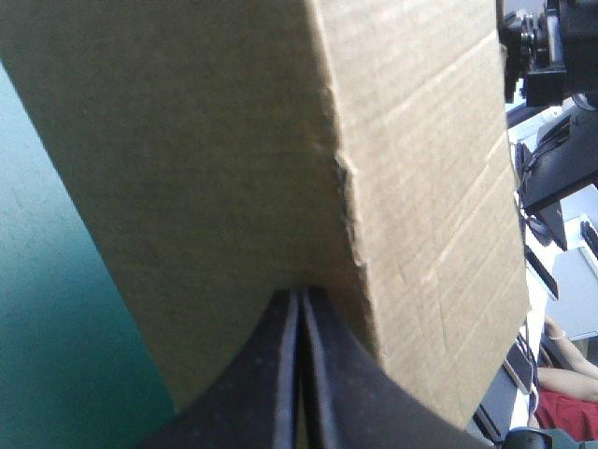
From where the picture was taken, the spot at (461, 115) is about 0.15m away.
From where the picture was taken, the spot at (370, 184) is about 0.11m away.
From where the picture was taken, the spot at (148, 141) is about 0.13m away.
